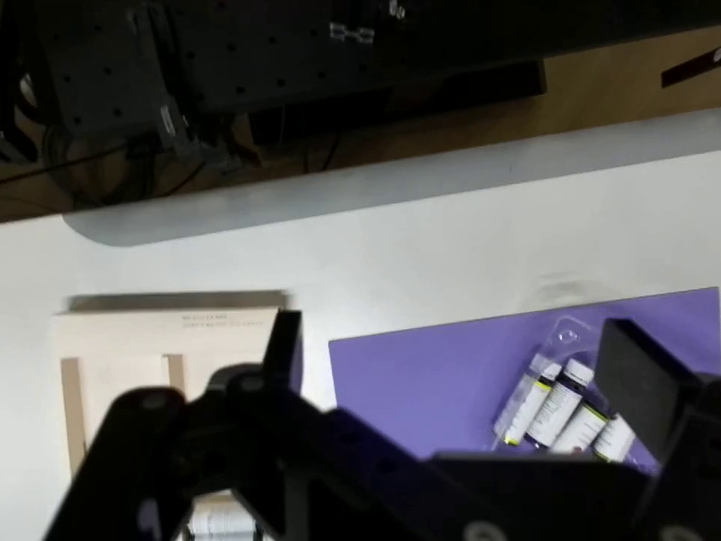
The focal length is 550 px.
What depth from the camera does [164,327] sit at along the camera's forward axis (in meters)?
0.428

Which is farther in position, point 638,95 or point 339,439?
point 638,95

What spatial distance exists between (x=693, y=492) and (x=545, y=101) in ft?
4.131

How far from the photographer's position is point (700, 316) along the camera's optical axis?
18.41 inches

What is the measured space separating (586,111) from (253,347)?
1059 millimetres

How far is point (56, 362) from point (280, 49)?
314 millimetres

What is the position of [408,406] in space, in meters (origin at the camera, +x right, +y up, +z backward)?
(0.042, -0.118, -0.476)

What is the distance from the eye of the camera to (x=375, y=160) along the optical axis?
1.217 m

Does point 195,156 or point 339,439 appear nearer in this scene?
point 339,439

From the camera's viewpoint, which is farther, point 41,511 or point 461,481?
point 41,511

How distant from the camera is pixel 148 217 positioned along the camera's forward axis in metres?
0.447

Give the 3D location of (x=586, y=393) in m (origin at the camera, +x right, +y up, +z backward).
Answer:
(0.190, -0.103, -0.467)

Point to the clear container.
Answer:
(565,342)

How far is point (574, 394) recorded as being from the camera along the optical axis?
455mm

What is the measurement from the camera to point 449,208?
17.73 inches

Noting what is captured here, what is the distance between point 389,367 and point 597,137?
25.8cm

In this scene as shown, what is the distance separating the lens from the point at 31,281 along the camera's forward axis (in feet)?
1.470

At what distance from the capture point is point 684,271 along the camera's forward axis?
463 millimetres
